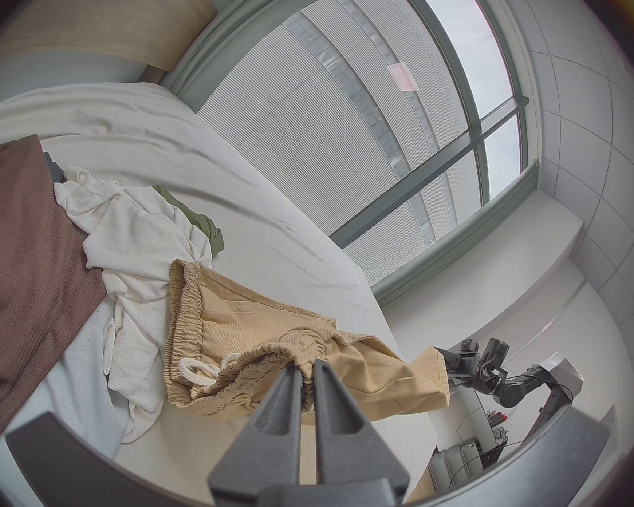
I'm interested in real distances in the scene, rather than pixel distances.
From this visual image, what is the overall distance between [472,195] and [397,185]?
0.886 meters

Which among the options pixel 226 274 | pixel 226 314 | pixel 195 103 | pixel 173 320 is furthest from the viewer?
pixel 195 103

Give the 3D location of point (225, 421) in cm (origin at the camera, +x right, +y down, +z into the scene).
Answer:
(-10.7, 20.3, 16.1)

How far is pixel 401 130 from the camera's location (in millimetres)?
1152

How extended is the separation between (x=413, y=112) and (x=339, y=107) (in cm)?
54.6

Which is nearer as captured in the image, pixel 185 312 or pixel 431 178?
pixel 185 312

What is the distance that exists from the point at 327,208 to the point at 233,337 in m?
1.307

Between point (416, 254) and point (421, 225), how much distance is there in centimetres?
34.3

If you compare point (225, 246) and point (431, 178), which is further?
point (431, 178)

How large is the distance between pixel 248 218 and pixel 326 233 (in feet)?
3.508

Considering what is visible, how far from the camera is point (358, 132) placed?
1.110m

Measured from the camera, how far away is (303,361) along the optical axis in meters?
0.074

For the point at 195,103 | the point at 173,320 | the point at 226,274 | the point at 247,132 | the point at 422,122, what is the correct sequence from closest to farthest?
the point at 173,320 → the point at 226,274 → the point at 195,103 → the point at 247,132 → the point at 422,122

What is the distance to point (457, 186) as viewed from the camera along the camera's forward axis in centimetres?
142.8

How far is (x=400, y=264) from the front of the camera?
1850 millimetres

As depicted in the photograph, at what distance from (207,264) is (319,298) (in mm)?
392

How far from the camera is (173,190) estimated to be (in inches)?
12.65

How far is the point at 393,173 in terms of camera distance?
1362 millimetres

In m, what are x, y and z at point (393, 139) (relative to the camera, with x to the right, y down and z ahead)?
(0.549, -0.812, 1.184)

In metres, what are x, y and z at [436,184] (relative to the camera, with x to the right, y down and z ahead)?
(0.979, -0.572, 1.370)

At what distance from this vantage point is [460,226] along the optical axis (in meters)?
1.635

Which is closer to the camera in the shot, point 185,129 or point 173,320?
point 173,320

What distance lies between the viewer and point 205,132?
2.170ft
